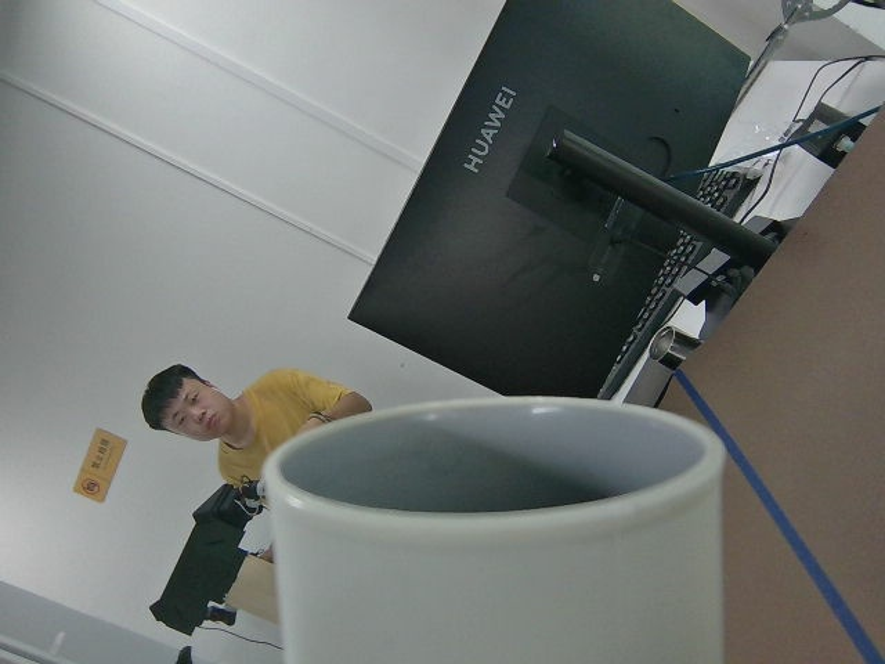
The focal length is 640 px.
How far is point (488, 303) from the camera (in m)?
0.747
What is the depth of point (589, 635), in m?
0.106
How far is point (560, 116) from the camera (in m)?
0.753
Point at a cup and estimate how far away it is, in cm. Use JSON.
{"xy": [499, 529], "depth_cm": 10.2}
